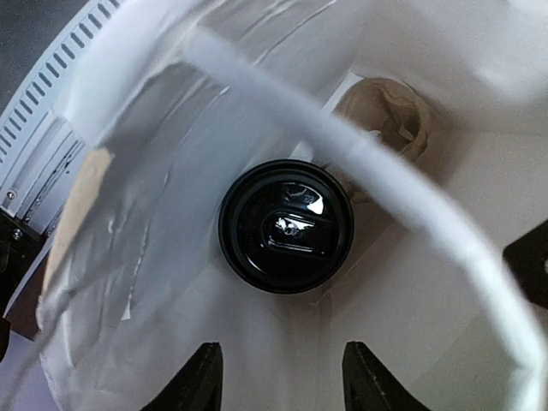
**Which would the camera see as farther away: the surface at (77, 17) or the surface at (50, 169)?**
surface at (50, 169)

**Which would the camera see as farther away: the surface at (74, 178) or the surface at (128, 44)?**
surface at (74, 178)

**I want to know how far the surface at (67, 101) is from the camera. Give it in centimeters. Number only.**
19.9

**Tell me how far into the scene the surface at (45, 160) sits, measured from the camera. Give it in centimeters. Number only.**
21.7

**What's the distance from my viewpoint to the surface at (102, 86), in centimeters? Number only.**
20.4

